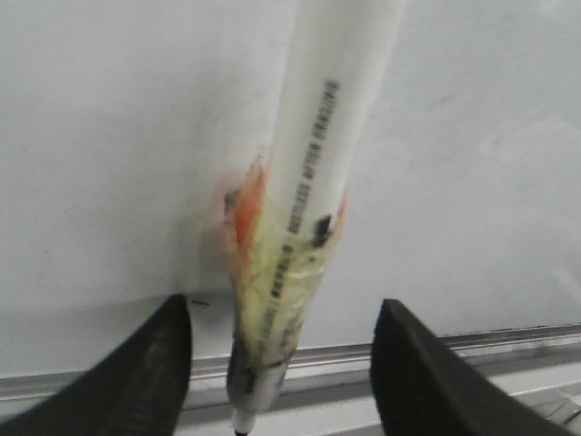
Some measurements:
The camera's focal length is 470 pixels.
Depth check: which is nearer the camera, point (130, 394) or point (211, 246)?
point (130, 394)
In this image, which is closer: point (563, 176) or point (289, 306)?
point (289, 306)
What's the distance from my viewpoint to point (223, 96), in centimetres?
roughly 8.9 cm
